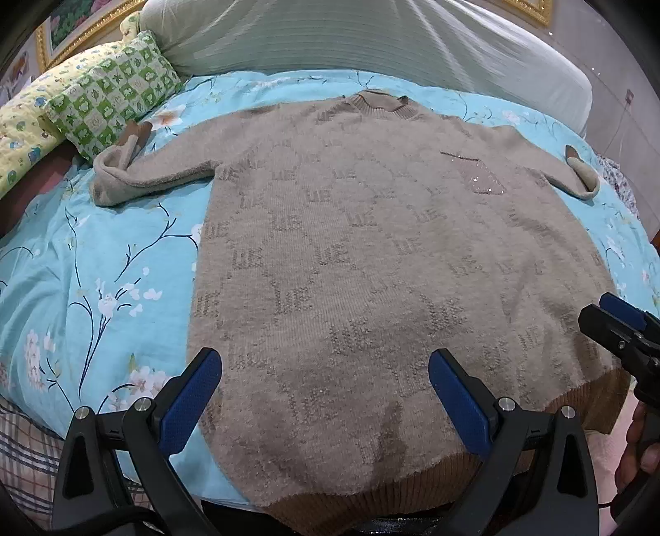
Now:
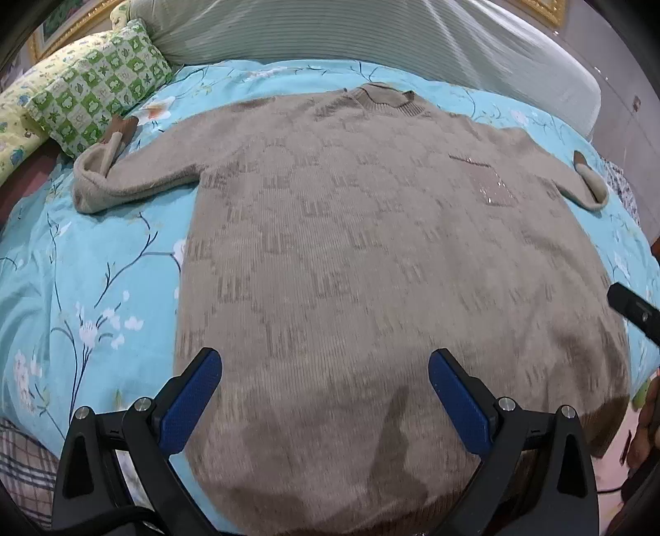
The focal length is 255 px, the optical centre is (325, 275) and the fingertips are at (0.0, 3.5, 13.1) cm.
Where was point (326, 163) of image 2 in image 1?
[326, 159]
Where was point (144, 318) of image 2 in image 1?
[163, 288]
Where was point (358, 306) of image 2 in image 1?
[356, 271]
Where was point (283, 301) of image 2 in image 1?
[290, 267]
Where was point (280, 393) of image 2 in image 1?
[286, 342]
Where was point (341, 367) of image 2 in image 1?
[341, 319]
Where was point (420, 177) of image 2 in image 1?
[412, 170]
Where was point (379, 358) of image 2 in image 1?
[376, 311]
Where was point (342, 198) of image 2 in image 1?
[341, 188]
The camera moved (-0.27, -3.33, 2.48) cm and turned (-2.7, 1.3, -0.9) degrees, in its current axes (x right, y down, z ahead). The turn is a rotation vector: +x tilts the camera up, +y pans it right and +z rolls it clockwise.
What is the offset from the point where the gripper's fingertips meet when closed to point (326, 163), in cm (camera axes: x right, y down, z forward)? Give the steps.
Same point in image 1: (326, 159)
Lens distortion: too large to triangulate
Depth by eye ≈ 25.5 cm
Right of the camera ≈ 0.0 cm
Down from the camera ≈ -12.1 cm
From the fingertips = (right, down, depth) - fingertips = (0.0, -12.1, 25.5) - (0.0, 3.5, 13.1) = (0.0, -15.6, 12.4) cm
Would the fingertips close on that exact spot? no
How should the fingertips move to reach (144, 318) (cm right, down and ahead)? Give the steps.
Same point in image 1: (163, 288)
Lens distortion: too large to triangulate
Depth by eye ≈ 16.2 cm
Right of the camera ≈ -14.2 cm
Down from the camera ≈ 3.3 cm
From the fingertips = (right, down, depth) - fingertips = (-14.2, 3.3, 16.2) - (0.0, 3.5, 13.1) = (-14.2, -0.2, 3.1) cm
Would the fingertips close on that exact spot? no
